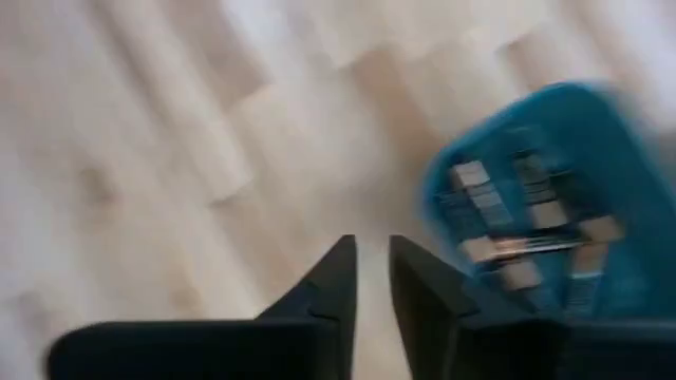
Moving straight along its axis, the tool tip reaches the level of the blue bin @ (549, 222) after 0.095m.
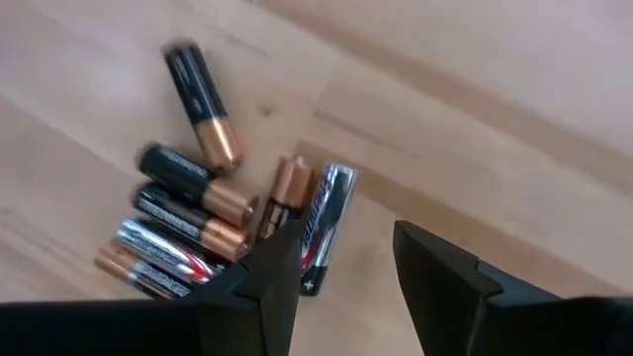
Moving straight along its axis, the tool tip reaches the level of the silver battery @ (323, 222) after 0.008m.
